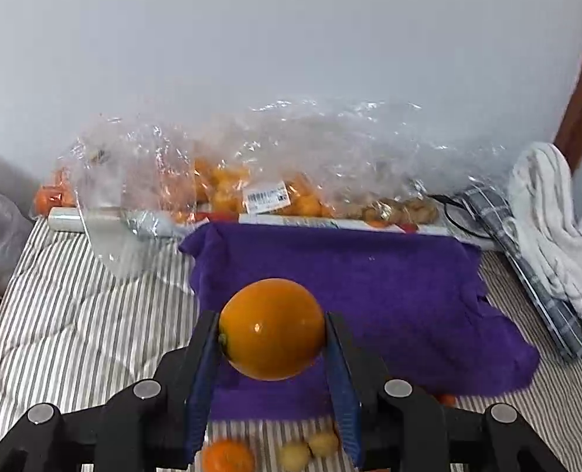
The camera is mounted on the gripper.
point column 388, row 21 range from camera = 427 mm
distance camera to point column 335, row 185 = 486 mm
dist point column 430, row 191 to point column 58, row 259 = 554 mm
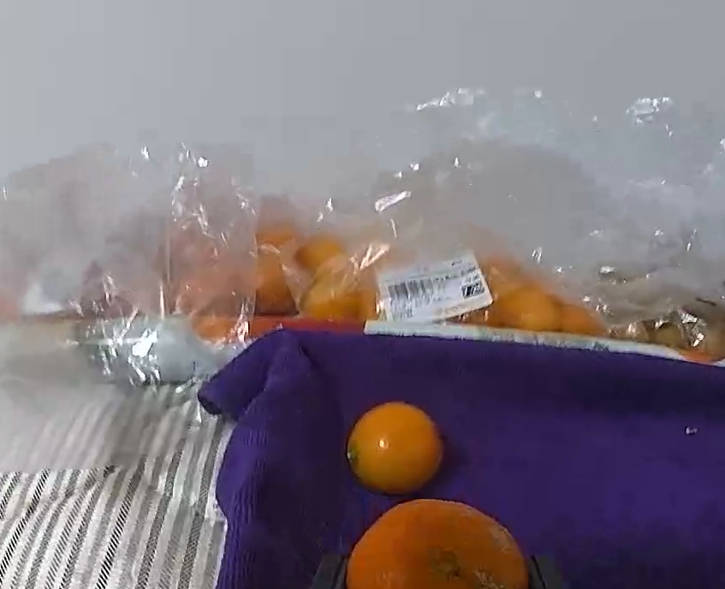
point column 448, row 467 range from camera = 198 mm
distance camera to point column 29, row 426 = 220 mm
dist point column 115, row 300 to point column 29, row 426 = 76 mm
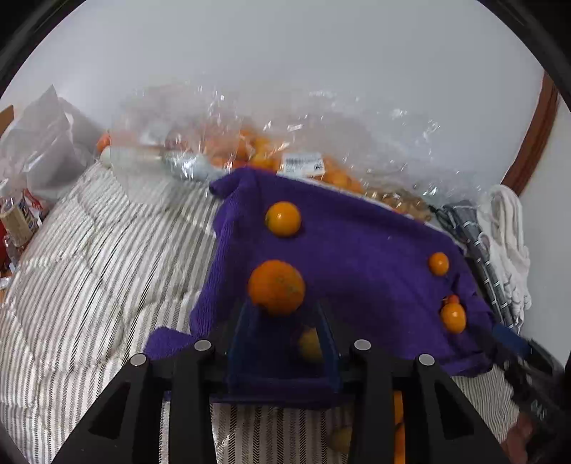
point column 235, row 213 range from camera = 175 mm
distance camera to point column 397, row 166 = 307 mm
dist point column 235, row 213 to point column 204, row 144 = 119 mm
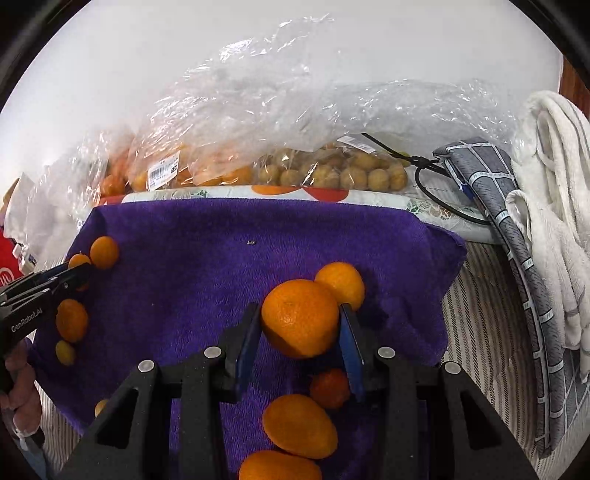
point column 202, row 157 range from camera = 216 mm
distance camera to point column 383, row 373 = 68 mm
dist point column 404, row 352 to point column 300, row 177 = 171 mm
